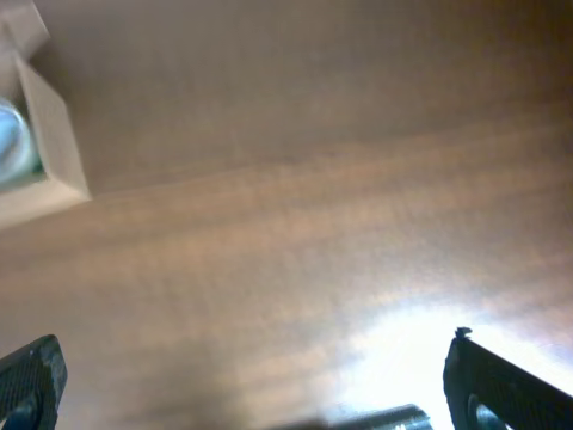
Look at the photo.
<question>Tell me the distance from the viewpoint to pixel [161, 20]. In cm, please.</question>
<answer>The camera is 50.9 cm from pixel [161, 20].</answer>
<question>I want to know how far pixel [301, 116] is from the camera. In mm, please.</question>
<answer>It's roughly 501 mm from the lens.</answer>
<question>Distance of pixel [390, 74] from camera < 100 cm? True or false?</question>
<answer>True.</answer>
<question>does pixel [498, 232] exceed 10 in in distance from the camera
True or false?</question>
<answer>True.</answer>
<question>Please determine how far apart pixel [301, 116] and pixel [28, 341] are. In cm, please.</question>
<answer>About 42.6 cm.</answer>
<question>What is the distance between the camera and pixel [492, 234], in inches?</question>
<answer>Roughly 19.5 in from the viewpoint.</answer>
